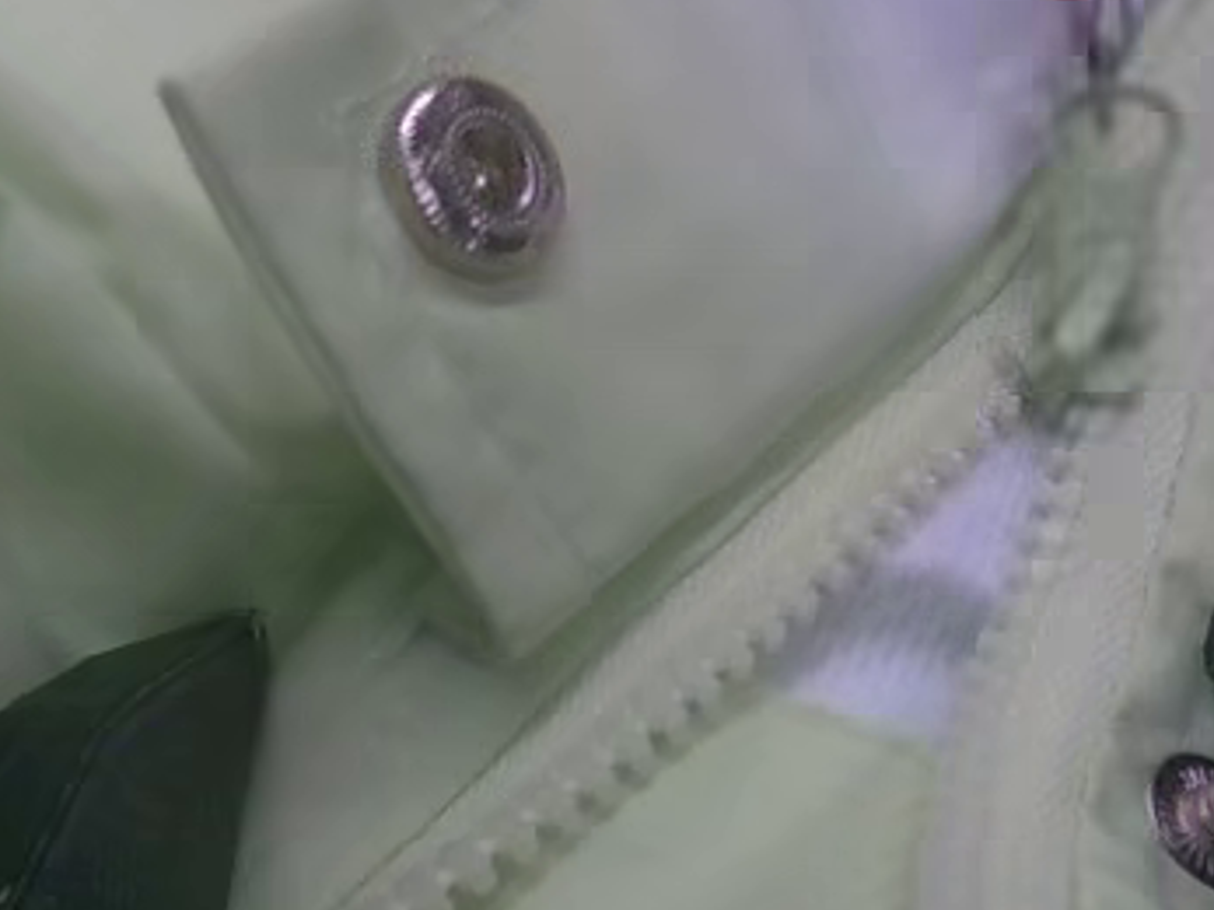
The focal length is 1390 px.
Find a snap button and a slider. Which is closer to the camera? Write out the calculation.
Snap button: pixel (474, 169), depth ≈ 8.5 cm
Slider: pixel (1089, 110), depth ≈ 11.6 cm
Depths: 8.5 < 11.6
Answer: snap button
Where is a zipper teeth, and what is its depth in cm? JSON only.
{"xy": [620, 757], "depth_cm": 9.4}
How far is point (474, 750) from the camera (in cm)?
9.4
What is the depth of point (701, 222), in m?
0.096
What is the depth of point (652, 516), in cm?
9.5
